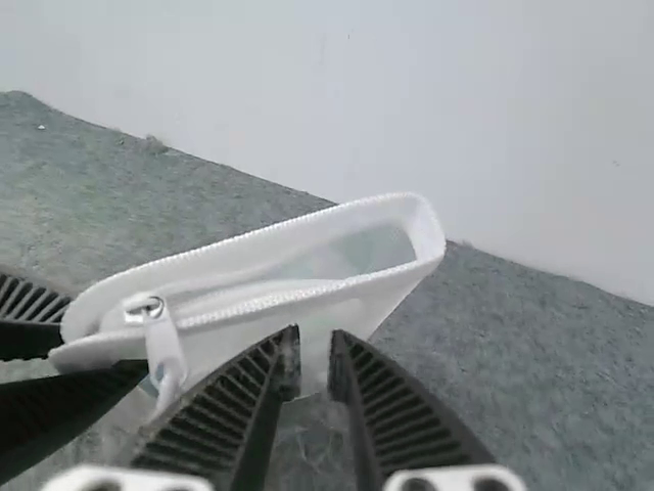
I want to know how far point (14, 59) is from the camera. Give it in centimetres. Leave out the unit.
56.4

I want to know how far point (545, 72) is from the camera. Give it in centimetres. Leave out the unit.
37.5

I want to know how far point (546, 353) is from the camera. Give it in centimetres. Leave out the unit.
38.2

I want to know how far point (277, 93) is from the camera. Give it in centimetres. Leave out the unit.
47.7

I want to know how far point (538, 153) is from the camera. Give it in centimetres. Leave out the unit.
41.4

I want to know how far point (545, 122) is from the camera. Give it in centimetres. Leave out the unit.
39.7

